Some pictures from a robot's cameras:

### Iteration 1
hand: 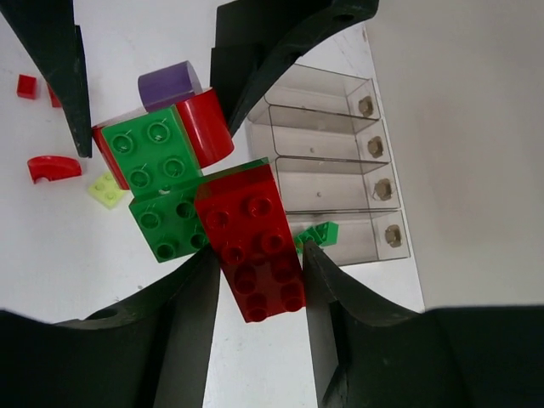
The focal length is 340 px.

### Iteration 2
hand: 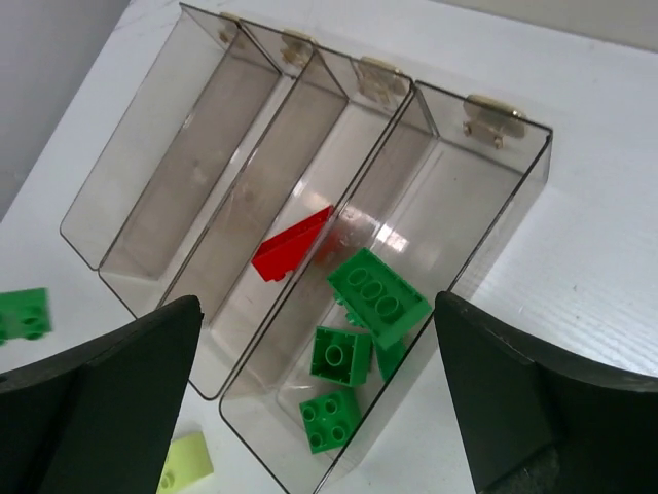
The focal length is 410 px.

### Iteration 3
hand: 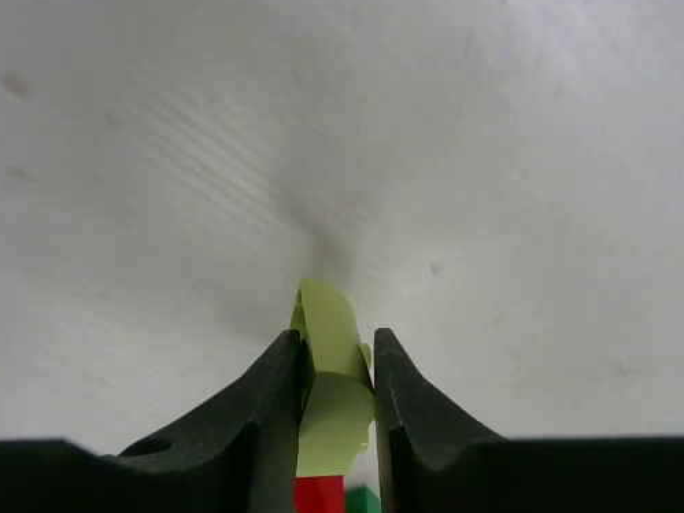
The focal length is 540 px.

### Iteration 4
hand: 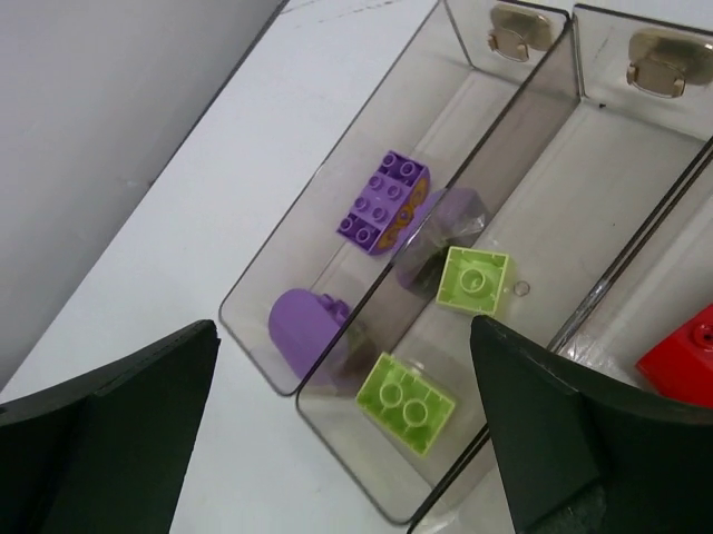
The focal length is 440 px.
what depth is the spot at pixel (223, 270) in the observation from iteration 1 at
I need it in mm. 136 mm
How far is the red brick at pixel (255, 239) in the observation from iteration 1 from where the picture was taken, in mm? 134 mm
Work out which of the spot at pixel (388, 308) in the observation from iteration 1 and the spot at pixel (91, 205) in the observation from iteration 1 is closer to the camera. The spot at pixel (388, 308) in the observation from iteration 1
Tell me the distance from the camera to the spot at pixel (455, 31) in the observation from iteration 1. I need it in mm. 554 mm
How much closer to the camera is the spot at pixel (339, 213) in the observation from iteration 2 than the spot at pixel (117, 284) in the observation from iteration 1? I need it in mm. 141 mm
